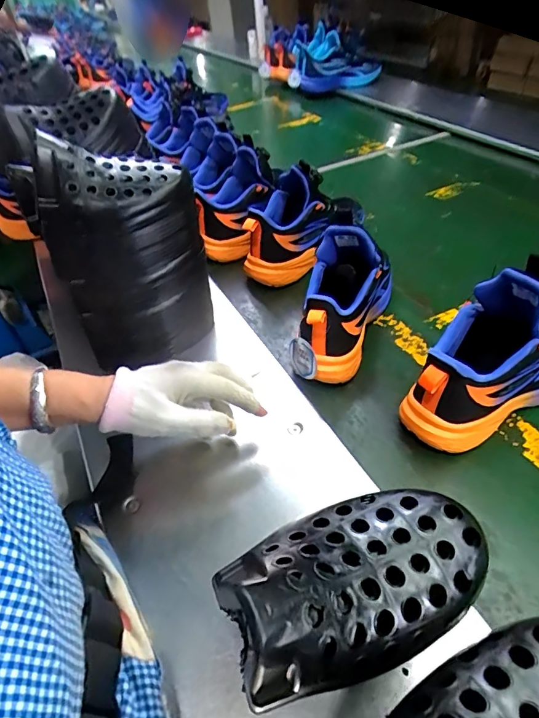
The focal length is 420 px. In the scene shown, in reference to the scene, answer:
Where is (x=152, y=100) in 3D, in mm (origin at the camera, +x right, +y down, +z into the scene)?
(-361, -797, 1310)

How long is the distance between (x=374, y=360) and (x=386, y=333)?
4.9 centimetres

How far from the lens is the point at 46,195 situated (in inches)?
16.25

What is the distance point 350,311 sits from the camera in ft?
1.520

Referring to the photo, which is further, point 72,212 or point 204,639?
point 72,212

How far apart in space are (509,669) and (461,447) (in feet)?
0.849

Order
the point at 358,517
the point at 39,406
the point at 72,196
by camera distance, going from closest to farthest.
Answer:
the point at 358,517 < the point at 39,406 < the point at 72,196

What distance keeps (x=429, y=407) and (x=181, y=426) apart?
9.30 inches

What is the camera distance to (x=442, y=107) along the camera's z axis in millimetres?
1335

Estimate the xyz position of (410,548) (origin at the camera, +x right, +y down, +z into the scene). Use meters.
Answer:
(0.074, 0.100, 0.223)

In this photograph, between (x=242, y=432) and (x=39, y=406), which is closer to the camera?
(x=39, y=406)

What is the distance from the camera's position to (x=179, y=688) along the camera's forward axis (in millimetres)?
297

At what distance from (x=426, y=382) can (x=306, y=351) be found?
0.141m

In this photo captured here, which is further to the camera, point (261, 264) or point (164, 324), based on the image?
point (261, 264)

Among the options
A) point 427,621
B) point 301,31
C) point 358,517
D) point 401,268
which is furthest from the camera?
point 301,31

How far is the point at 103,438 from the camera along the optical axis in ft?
1.591

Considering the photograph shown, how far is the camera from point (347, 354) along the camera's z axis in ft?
1.624

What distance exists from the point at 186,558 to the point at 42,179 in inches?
14.92

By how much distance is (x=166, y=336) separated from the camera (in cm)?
52.3

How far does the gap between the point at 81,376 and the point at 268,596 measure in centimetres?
25.7

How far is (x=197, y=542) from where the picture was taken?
14.57 inches

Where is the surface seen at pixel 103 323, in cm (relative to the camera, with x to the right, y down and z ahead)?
(-19.0, -4.1, 48.6)

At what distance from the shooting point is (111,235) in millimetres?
444
